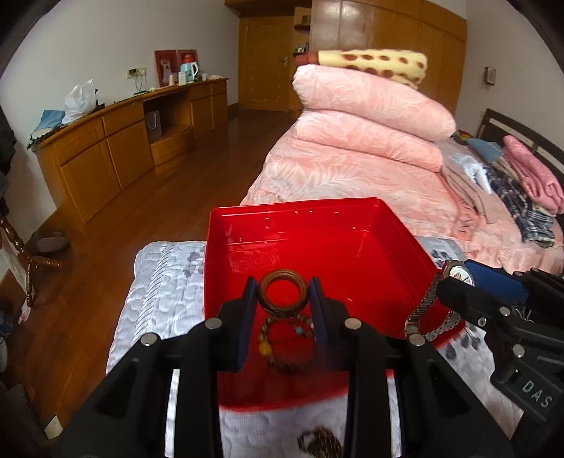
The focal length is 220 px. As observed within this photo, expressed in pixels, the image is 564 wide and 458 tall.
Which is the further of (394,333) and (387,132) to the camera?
(387,132)

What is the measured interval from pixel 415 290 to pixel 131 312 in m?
0.365

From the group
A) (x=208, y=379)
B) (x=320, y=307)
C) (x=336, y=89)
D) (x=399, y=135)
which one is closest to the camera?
(x=208, y=379)

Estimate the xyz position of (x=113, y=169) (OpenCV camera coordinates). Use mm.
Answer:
(-1114, -406, 1054)

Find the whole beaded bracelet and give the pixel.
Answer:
[286,344]

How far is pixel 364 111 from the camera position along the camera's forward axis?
2.120ft

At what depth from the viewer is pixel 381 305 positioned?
0.794ft

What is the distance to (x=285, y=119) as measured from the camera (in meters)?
2.824

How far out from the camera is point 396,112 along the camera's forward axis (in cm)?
60.4

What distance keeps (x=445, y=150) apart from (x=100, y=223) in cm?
222.6

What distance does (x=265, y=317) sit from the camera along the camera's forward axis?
0.732ft

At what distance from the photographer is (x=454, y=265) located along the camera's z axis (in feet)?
0.361

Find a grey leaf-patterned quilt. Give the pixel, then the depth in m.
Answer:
(159,299), 0.228 m

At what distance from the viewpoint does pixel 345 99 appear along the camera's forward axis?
63.1cm

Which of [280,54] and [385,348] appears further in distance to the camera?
[280,54]

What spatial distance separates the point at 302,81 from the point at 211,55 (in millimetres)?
2729

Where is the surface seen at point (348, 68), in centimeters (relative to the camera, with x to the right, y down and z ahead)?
(23.8, -60.1, 60.4)

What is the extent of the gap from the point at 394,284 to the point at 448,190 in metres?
0.650

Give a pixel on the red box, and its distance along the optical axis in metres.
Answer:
(317, 254), 0.302 metres

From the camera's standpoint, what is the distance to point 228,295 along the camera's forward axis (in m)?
0.243

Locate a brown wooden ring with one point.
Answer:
(283, 295)
